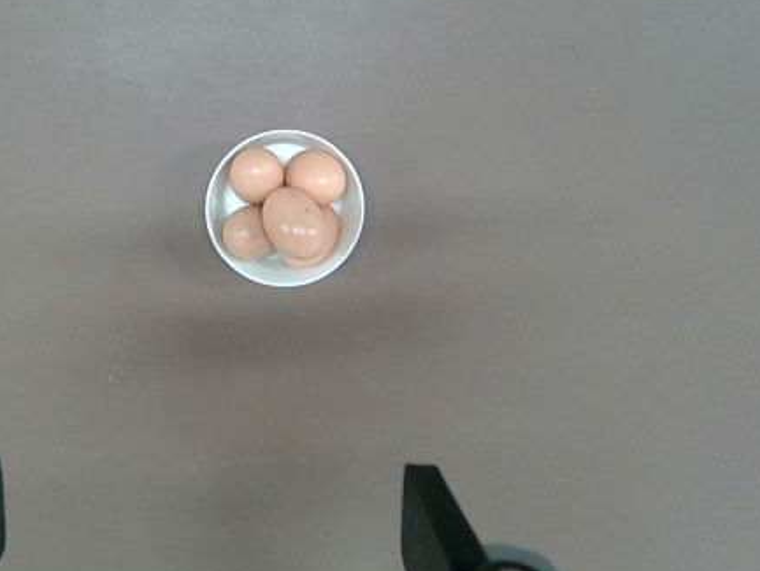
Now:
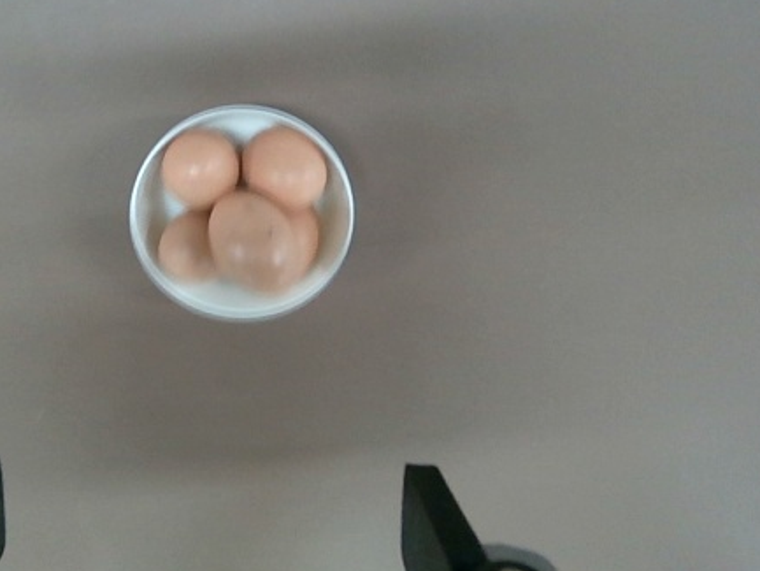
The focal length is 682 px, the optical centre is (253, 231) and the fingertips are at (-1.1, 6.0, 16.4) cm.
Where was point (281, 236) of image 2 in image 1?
[315, 216]
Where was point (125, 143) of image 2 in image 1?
[201, 160]
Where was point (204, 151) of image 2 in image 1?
[261, 160]
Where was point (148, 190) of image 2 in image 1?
[218, 190]
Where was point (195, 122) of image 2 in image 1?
[255, 139]
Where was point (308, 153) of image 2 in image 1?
[333, 165]
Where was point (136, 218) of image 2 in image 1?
[208, 208]
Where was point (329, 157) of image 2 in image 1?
[348, 168]
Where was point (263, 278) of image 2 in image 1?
[300, 248]
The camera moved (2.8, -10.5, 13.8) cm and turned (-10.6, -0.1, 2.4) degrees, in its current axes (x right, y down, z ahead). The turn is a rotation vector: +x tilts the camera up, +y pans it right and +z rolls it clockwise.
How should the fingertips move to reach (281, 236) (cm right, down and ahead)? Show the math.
Same point in image 1: (315, 216)
Lens distortion: small
With the camera's turn undone = (315, 216) rotated by (10.6, 0.1, -2.4) degrees = (314, 85)
Shift in y = 85 - 236 = -151 px
Pixels from centre = 85 - 231 = -146 px
Depth = (focal length * move down - pixels from centre * move ahead) / shift = (682 * (-10.5) - (-146) * 13.8) / (-151) = (-7161 - (-2014.8)) / (-151) = -5146.2 / (-151) = 34.1 cm
Right of the camera = (x - centre x) * depth / focal length = (281 - 253) * 34.1 / 682 = 1.4 cm
Down from the camera = (y - centre y) * depth / focal length = (236 - 231) * 34.1 / 682 = 0.2 cm
From the fingertips = (right, down, depth) - fingertips = (1.4, 0.2, 34.1) - (-1.1, 6.0, 16.4) = (2.5, -5.8, 17.7) cm
Between the fingers? no
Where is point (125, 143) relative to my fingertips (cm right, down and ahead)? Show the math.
Same point in image 1: (201, 160)
Lens distortion: small
With the camera's turn undone = (201, 160) rotated by (10.6, 0.1, -2.4) degrees = (195, 31)
Shift in y = 31 - 143 = -112 px
Pixels from centre = 31 - 231 = -200 px
Depth = (focal length * move down - pixels from centre * move ahead) / shift = (682 * (-10.5) - (-200) * 13.8) / (-112) = (-7161 - (-2760)) / (-112) = -4401 / (-112) = 39.3 cm
Right of the camera = (x - centre x) * depth / focal length = (125 - 253) * 39.3 / 682 = -7.4 cm
Down from the camera = (y - centre y) * depth / focal length = (143 - 231) * 39.3 / 682 = -5.1 cm
From the fingertips = (right, down, depth) - fingertips = (-7.4, -5.1, 39.3) - (-1.1, 6.0, 16.4) = (-6.3, -11.1, 22.9) cm
Between the fingers? no
